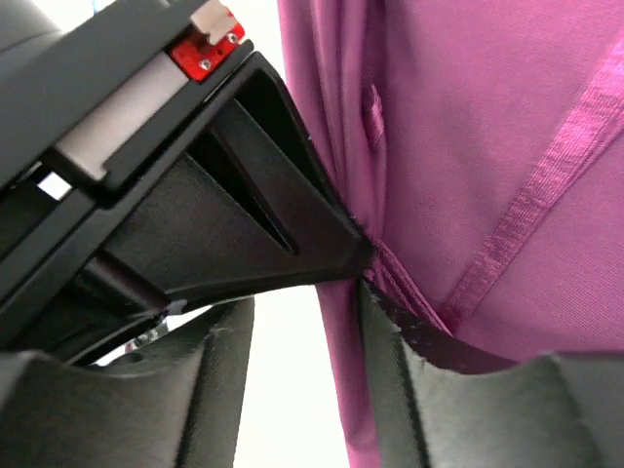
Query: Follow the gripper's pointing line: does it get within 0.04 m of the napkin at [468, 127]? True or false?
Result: False
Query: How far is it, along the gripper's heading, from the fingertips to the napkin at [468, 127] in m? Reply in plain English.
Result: Around 0.015 m forward.
